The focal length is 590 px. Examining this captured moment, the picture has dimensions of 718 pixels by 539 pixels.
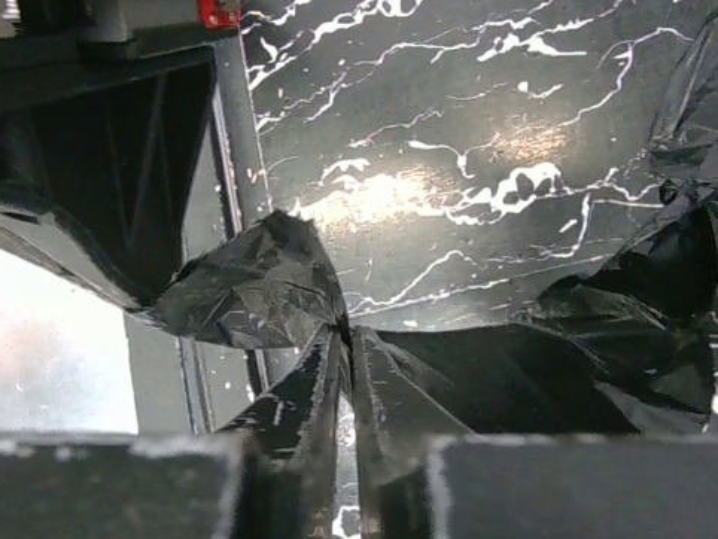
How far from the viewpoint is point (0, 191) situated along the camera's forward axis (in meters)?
0.092

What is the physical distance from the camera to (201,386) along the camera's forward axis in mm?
453

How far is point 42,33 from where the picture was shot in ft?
0.306

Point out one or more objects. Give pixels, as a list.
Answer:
- trash bag [245, 292]

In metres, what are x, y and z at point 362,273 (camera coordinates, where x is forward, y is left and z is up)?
(0.400, -0.002, -0.002)

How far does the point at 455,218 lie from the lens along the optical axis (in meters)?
0.373

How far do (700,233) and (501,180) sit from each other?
0.113 meters

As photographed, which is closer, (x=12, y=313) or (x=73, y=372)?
(x=73, y=372)

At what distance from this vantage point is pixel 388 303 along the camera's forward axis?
1.279 feet

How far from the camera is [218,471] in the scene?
38 millimetres

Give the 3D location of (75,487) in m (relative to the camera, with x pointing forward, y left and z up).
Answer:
(0.033, 0.016, -0.012)

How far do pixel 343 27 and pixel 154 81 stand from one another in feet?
1.053

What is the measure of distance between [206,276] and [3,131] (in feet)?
0.230

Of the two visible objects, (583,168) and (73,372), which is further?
(73,372)

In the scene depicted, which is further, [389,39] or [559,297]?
[389,39]

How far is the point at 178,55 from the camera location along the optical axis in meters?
0.131

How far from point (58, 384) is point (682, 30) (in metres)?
0.552

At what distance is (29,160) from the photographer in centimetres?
10.1
